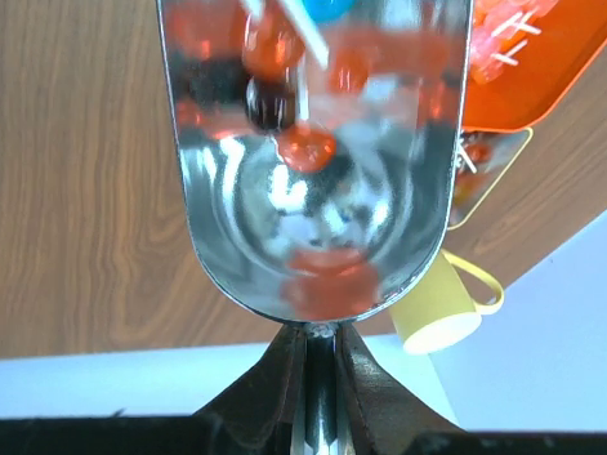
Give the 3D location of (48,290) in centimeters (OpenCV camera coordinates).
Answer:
(-21.1, 5.3, 42.4)

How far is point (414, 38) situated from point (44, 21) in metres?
0.22

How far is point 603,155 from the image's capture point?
19.97 inches

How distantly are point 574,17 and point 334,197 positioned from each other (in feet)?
0.91

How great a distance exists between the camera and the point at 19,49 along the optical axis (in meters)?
0.26

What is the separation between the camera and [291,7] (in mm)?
101

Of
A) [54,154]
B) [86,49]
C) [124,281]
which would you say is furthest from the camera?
[124,281]

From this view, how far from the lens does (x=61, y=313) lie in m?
0.46

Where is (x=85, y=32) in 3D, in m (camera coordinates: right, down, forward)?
(-0.110, -0.098, 0.267)

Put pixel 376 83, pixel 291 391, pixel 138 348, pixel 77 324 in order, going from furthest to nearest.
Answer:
1. pixel 138 348
2. pixel 77 324
3. pixel 376 83
4. pixel 291 391

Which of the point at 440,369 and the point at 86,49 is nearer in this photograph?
the point at 86,49

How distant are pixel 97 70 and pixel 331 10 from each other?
0.726 ft

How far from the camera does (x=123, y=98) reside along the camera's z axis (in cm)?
30.3

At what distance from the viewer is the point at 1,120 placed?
0.958 feet

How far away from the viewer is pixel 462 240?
1.856 feet

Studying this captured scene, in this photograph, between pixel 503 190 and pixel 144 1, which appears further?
pixel 503 190

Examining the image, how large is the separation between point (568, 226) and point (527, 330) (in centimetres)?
16.8

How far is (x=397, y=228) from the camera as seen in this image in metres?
0.12

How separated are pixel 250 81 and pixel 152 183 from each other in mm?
273

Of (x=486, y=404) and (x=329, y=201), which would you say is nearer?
(x=329, y=201)

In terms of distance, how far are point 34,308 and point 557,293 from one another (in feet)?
2.03

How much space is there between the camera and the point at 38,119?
0.976ft

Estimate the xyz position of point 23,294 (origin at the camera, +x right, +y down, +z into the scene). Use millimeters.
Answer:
(-229, 55, 420)
